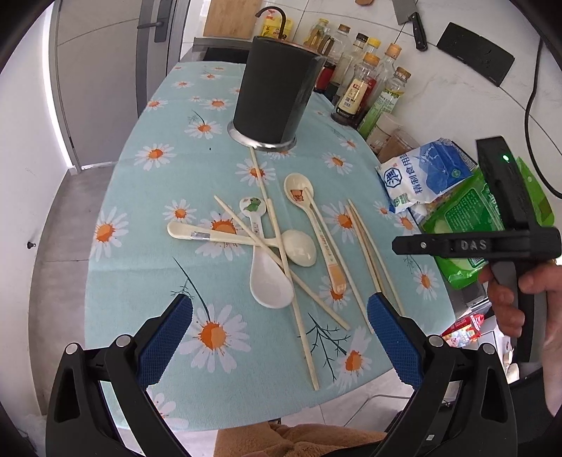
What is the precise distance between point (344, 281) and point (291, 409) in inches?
5.60

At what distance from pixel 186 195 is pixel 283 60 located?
205mm

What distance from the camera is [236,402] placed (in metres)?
0.136

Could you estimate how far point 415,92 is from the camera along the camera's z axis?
343mm

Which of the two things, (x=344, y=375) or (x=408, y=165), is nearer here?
(x=344, y=375)

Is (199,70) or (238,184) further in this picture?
(199,70)

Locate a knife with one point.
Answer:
(413, 21)

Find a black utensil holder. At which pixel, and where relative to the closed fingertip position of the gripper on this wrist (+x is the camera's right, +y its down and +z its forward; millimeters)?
(277,91), offset (-6, -224, 112)

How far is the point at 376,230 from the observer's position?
0.962ft

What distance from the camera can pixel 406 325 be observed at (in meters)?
0.077

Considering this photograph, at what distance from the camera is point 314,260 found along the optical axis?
0.229 metres

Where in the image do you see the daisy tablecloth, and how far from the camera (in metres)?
[147,196], 0.215 metres

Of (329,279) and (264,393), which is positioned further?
(329,279)

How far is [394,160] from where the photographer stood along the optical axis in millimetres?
344

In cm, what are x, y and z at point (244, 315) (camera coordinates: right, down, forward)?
(-3.4, 7.1, 18.2)

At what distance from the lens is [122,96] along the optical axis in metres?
0.851

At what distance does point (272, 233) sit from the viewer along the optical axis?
9.33 inches

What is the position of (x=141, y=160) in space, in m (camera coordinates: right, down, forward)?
(-0.194, -0.103, 0.240)

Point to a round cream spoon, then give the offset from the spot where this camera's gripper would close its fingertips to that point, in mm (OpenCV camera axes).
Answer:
(299, 248), offset (17, -22, 91)

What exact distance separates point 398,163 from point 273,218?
0.269 meters

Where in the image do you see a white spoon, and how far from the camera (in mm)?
(270,281), 190 mm

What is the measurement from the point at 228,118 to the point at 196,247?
0.871 feet
